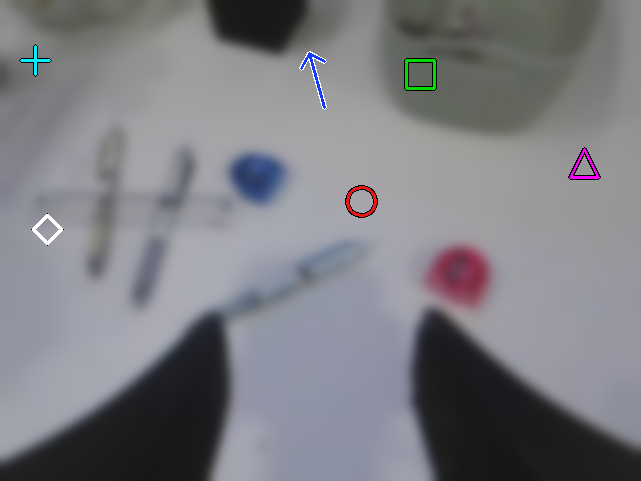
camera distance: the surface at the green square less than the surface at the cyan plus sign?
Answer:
Yes
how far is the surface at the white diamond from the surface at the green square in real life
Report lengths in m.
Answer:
Roughly 0.317 m
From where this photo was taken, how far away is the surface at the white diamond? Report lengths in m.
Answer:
Roughly 0.397 m
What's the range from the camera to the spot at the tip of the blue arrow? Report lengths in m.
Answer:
Roughly 0.478 m
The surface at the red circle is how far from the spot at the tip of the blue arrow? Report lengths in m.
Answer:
Roughly 0.178 m
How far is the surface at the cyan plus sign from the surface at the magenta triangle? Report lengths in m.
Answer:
Roughly 0.522 m
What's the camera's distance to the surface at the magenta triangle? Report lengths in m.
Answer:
Roughly 0.394 m
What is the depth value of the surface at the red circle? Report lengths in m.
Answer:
Roughly 0.390 m
